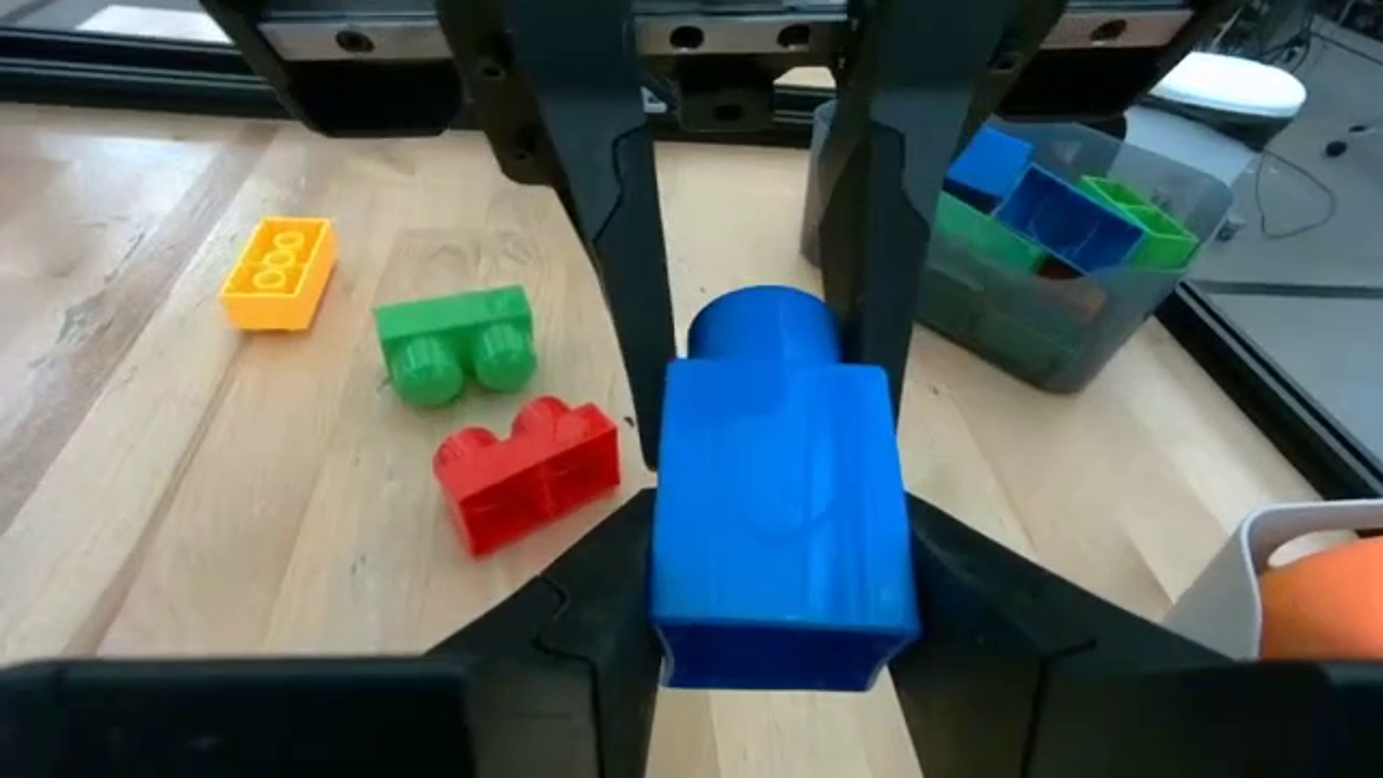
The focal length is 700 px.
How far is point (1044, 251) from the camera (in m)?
0.334
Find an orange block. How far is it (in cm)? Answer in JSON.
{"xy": [275, 282], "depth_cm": 31.7}
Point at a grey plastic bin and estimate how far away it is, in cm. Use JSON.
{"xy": [1044, 325], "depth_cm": 33.7}
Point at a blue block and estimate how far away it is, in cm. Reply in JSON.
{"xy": [781, 595], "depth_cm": 7.9}
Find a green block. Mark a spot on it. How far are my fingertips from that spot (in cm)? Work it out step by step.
Where the fingertips would meet: at (762, 513), depth ~ 10.9 cm
Green block: at (454, 338), depth ~ 29.1 cm
Ahead = object depth - fingertip depth = 29.1 - 10.9 = 18.2 cm
Right of the fingertips ~ -11.0 cm
Down from the fingertips ~ -4.2 cm
Distance = sqrt(ahead**2 + right**2 + down**2) = sqrt(18.2**2 + (-11.0)**2 + (-4.2)**2) = 21.7 cm
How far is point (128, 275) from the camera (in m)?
0.335
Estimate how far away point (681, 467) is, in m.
0.089
